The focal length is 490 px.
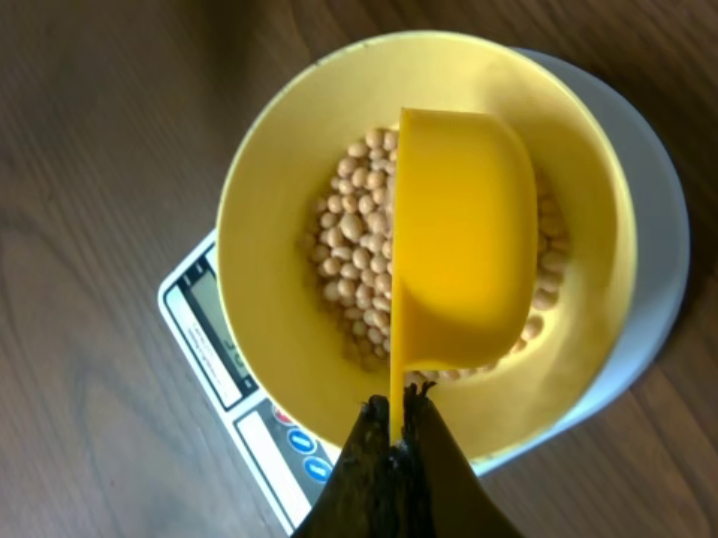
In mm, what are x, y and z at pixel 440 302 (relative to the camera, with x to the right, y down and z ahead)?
(16, 7, 95)

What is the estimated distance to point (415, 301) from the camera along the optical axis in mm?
94

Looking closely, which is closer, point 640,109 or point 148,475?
point 640,109

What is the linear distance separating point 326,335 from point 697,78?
16.7 centimetres

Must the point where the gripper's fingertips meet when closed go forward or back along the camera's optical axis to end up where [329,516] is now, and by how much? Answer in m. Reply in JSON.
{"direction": "back", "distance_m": 0.035}

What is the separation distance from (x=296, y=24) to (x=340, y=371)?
16.7 cm

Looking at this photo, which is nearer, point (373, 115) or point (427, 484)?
point (427, 484)

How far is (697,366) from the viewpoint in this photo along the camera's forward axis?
0.176 metres

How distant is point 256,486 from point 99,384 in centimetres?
11.5

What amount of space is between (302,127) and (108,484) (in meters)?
0.255

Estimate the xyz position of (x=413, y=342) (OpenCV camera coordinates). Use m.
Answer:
(0.011, 0.015, 0.095)

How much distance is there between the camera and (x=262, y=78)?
0.241 m

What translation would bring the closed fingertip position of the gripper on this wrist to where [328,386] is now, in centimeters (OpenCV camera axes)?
(-1.4, 0.4, 6.6)

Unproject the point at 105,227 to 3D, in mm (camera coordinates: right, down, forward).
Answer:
(-145, -24, 284)

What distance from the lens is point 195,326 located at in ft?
0.794

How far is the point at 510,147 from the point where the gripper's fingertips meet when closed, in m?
0.067

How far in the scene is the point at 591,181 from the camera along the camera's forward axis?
0.408 feet

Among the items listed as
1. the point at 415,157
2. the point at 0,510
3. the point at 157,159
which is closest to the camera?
the point at 415,157

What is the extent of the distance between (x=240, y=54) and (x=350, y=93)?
124 millimetres

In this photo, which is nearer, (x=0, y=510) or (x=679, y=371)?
(x=679, y=371)

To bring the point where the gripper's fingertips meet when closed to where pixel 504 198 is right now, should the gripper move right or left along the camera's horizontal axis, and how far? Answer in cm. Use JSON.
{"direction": "right", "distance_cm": 2.5}

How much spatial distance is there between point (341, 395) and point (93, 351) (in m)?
0.199

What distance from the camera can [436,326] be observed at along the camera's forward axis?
0.096m

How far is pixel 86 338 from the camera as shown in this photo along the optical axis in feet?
0.963

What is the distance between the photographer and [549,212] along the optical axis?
15.2 cm

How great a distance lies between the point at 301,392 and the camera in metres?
0.155

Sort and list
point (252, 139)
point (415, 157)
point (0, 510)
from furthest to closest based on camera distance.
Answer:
point (0, 510) → point (252, 139) → point (415, 157)
